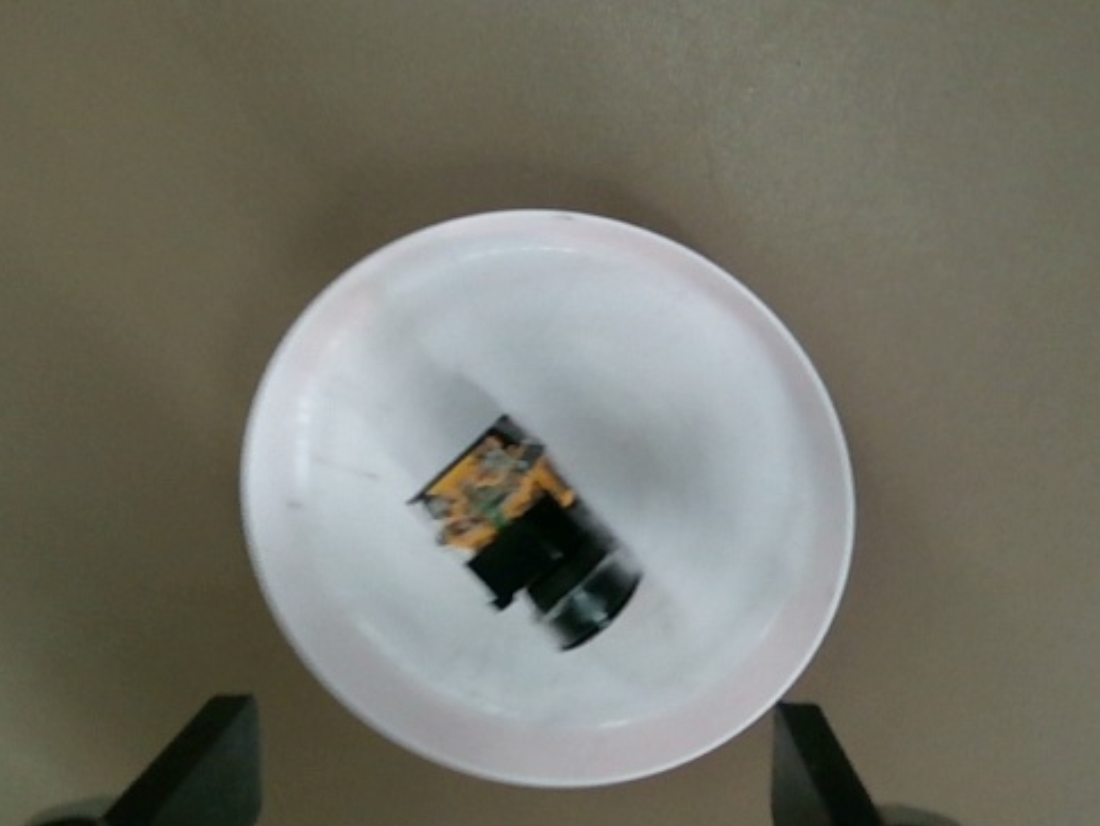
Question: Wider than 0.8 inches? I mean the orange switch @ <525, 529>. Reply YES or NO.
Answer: YES.

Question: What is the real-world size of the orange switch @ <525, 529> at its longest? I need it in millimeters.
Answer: 65 millimeters.

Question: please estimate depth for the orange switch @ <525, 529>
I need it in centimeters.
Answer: 24.9 centimeters.

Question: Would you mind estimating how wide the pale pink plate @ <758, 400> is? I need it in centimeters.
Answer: 18.6 centimeters.

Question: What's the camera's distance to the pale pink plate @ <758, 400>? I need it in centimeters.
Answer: 25.9 centimeters.

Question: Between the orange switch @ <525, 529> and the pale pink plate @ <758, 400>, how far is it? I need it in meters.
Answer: 0.078 meters.

